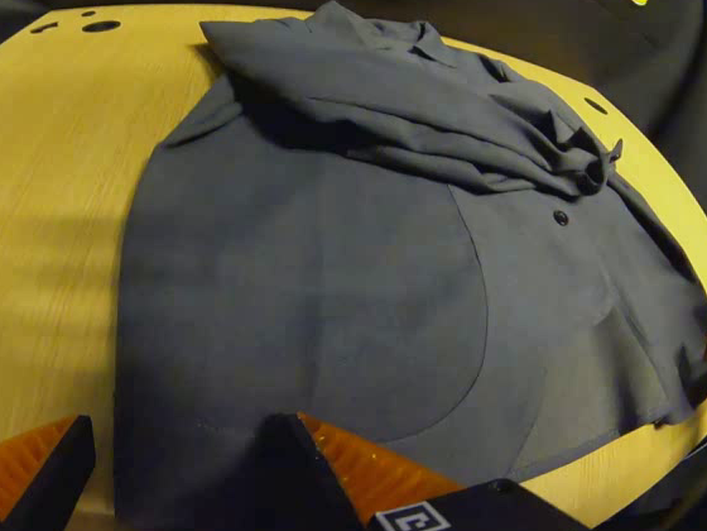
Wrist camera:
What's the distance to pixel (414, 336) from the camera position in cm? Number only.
19.8
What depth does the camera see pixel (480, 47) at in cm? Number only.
62.3
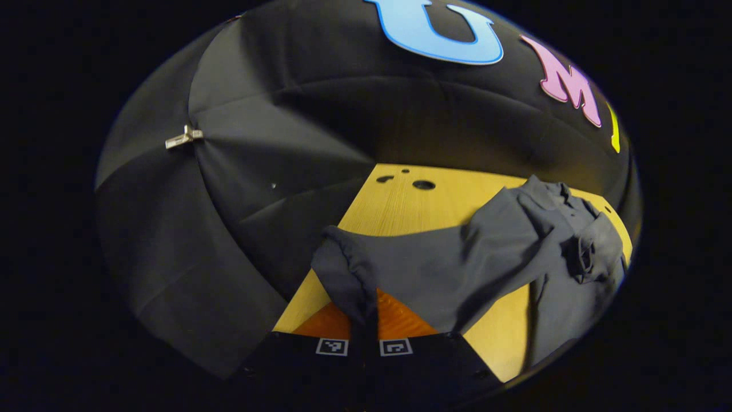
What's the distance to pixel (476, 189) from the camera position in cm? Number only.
36.5
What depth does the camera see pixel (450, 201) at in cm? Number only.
32.8
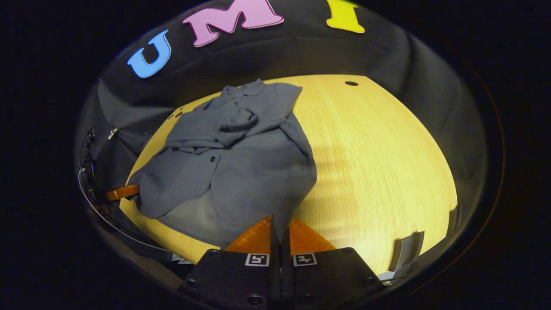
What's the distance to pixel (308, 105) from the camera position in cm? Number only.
33.3
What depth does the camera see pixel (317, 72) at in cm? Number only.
48.9
